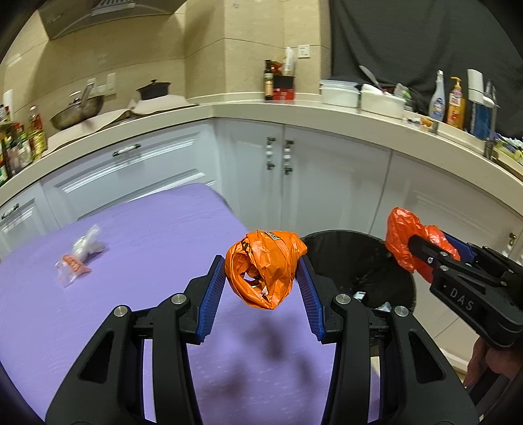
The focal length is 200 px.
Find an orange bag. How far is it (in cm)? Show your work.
Position in the image: (267, 256)
Endpoints: (227, 251), (293, 278)
Size in the image = sqrt((293 - 227)**2 + (278 - 251)**2) = 71 px
Real size ~ 4.2 cm
Depth = focal length * real size / size in the image = 200 * 4.2 / 71 = 11.8 cm
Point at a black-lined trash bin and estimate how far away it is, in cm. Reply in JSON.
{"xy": [356, 260], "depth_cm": 43.2}
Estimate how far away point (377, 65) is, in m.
0.699
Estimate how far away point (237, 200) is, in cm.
98.4
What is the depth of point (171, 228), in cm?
33.1
